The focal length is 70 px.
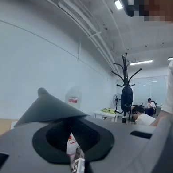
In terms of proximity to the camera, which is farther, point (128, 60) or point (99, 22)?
point (128, 60)

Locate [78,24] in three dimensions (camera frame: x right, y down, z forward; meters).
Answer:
(-0.094, -1.429, 1.185)

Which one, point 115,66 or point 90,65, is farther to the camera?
point 115,66

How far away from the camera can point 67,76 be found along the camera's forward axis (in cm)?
136.6

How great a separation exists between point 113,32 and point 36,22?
116.83 inches

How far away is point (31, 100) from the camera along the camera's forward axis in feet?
2.495

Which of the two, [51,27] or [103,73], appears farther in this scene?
[103,73]

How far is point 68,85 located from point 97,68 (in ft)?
5.523

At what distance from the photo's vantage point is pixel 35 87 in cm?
81.8

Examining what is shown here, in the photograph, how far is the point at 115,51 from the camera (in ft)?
12.118

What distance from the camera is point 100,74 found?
2883 mm

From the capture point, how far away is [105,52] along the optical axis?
2367 millimetres

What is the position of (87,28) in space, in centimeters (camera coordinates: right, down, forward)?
(11.1, -143.6, 134.1)

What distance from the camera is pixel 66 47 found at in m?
1.333

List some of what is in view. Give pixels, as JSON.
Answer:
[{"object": "water bottle", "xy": [71, 145]}, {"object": "cone", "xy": [51, 107]}]

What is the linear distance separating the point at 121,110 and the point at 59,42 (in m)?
4.831

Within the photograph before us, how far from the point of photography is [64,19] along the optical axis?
1.281m

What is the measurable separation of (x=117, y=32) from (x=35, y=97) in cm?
369.7
